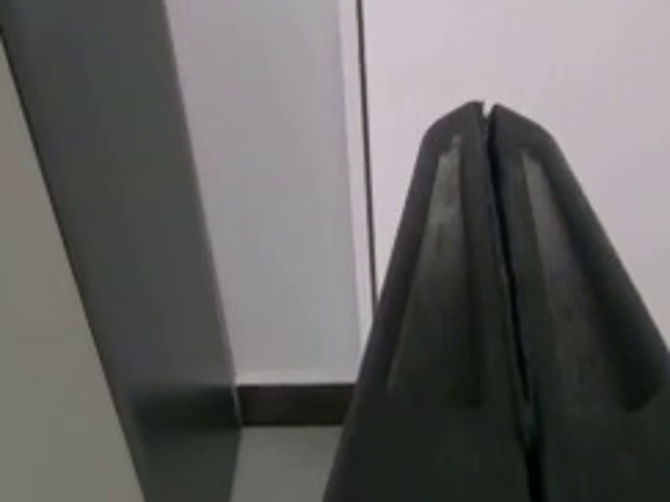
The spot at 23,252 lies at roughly 57.6 cm from the camera.
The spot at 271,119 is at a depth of 81.9 cm.
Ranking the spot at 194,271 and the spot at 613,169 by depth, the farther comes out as the spot at 194,271.
